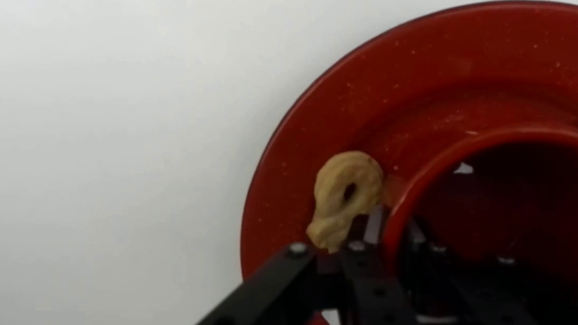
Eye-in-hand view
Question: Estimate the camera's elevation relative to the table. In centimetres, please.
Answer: 22.0

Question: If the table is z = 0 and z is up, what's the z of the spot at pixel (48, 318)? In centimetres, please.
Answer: 0.0

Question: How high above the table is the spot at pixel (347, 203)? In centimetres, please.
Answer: 2.2

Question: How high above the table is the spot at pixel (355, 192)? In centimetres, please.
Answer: 2.0

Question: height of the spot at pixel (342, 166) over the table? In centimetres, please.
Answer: 2.2

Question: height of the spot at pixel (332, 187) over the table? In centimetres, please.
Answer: 2.5

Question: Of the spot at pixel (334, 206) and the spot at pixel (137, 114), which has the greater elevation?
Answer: spot at pixel (334, 206)

